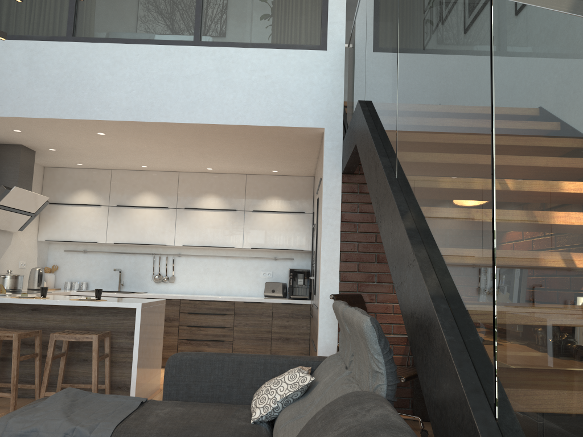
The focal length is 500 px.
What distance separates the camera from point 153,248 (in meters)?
6.64

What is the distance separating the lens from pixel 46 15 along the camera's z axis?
453cm

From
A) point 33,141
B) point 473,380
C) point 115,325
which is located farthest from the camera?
point 33,141

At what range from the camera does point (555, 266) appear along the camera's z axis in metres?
0.82

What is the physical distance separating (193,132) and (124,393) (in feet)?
7.77

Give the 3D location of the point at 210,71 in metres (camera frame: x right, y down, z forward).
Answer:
(-0.70, -1.28, 4.42)

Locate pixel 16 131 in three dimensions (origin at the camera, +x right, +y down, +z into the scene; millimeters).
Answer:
(-2621, -834, 4817)

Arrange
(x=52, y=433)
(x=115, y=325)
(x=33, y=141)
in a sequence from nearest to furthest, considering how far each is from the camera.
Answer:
(x=52, y=433) < (x=115, y=325) < (x=33, y=141)

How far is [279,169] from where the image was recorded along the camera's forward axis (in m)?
6.07

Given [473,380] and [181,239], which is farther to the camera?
[181,239]

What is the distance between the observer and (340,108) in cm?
437

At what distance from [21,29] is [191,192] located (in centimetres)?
259

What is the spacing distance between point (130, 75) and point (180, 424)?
317 centimetres

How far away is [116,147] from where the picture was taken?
17.4 ft

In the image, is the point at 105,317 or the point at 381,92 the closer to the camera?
the point at 381,92

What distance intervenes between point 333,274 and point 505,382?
321cm

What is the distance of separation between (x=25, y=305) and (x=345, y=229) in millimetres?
2863

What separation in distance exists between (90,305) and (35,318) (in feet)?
2.03

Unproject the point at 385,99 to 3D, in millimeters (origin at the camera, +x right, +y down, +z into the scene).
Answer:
(468, -592, 2508)

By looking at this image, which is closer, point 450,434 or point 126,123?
point 450,434

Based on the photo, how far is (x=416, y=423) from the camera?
3978mm

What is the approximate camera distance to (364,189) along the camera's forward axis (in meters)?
4.29

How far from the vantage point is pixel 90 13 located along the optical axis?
14.9 ft
